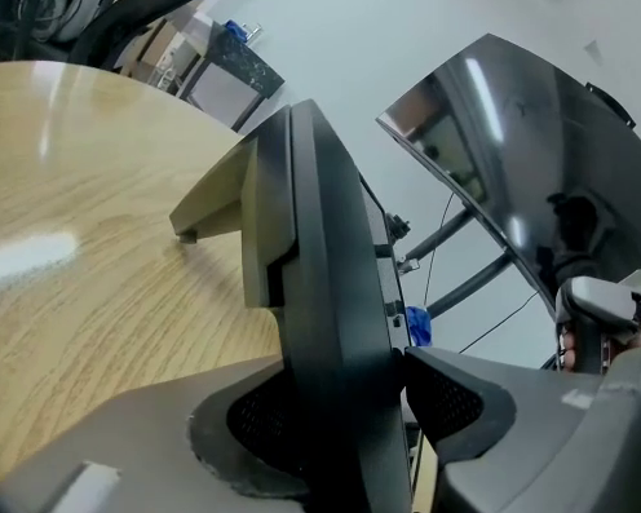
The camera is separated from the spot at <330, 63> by 71.8 cm.
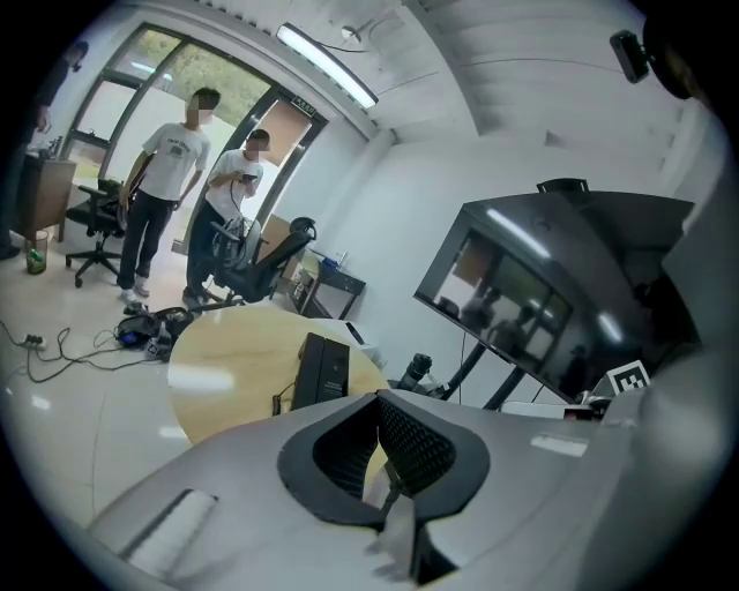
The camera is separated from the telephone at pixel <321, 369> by 34.1 cm.
